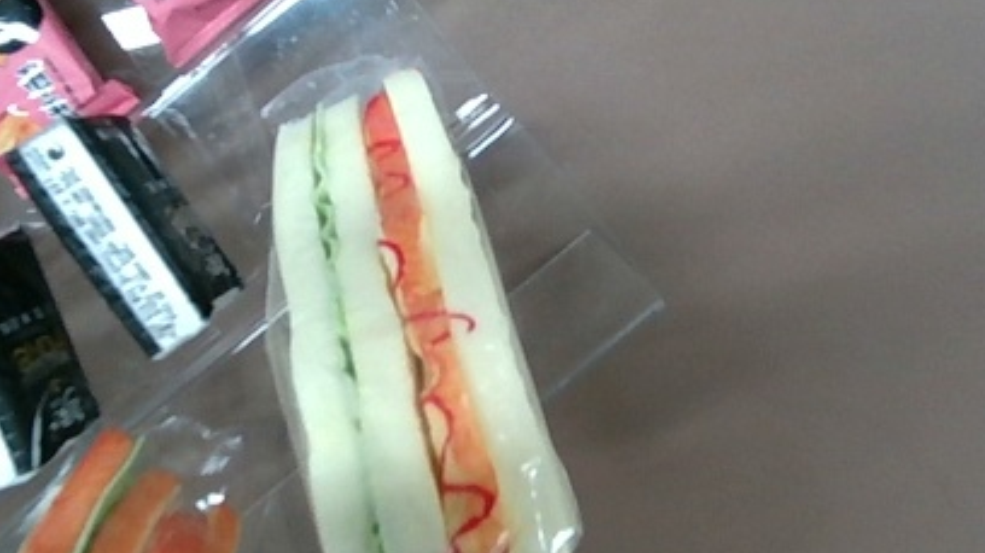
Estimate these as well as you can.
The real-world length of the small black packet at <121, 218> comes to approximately seventy-two millimetres.
